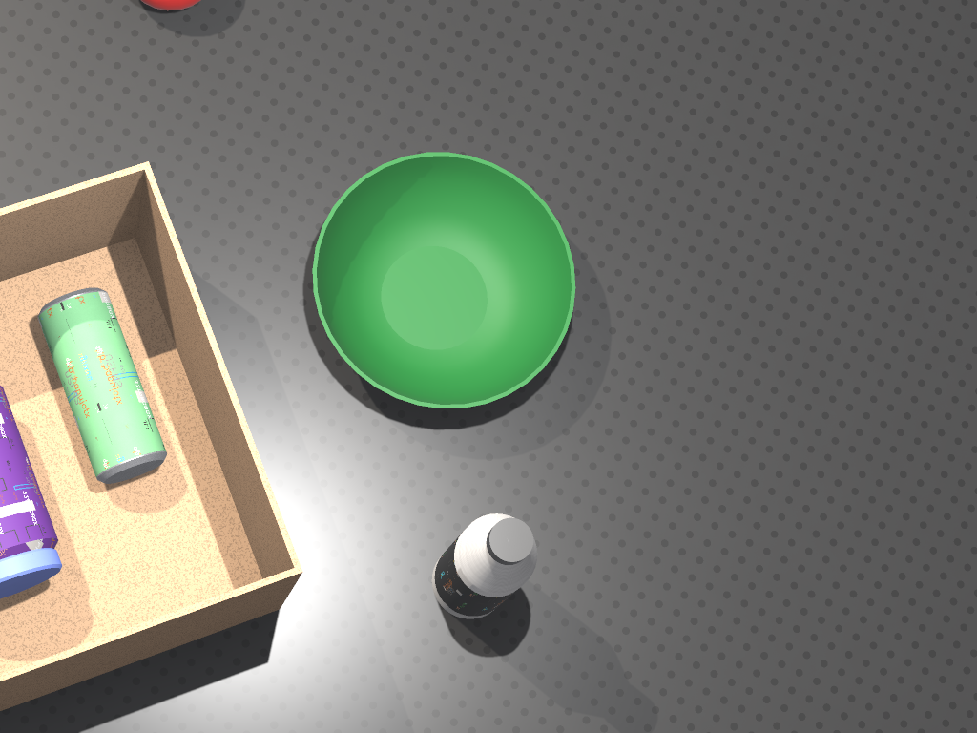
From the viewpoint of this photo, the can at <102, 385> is 1.90 metres away.
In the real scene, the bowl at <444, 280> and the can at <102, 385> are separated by 0.28 metres, point to point.
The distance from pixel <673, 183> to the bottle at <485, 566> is 0.40 metres.
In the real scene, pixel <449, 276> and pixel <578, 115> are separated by 0.17 metres, point to point.
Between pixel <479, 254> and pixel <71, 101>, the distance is 0.33 metres.
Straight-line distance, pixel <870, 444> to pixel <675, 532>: 0.17 metres.
